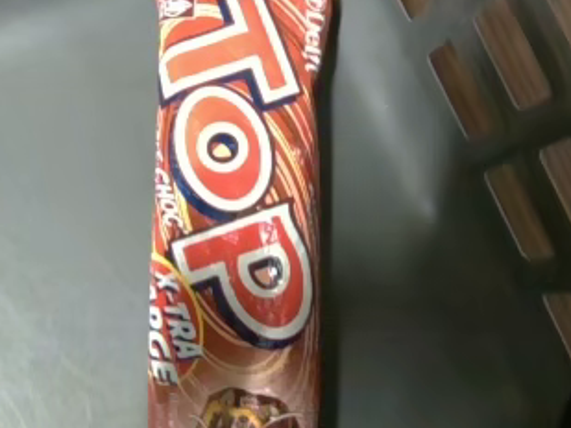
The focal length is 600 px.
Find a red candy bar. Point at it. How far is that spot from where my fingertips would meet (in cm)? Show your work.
Where the fingertips would meet: pixel (264, 414), depth ≈ 9.5 cm
Red candy bar: pixel (242, 19), depth ≈ 15.9 cm
Ahead = object depth − fingertip depth = 15.9 − 9.5 = 6.4 cm
Right of the fingertips ≈ -0.6 cm
Down from the fingertips ≈ -8.2 cm
Distance = √(ahead² + right² + down²) = √(6.4² + (-0.6)² + (-8.2)²) = 10.4 cm
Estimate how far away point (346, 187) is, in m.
0.170
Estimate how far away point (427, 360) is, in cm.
16.5
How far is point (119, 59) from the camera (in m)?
0.165
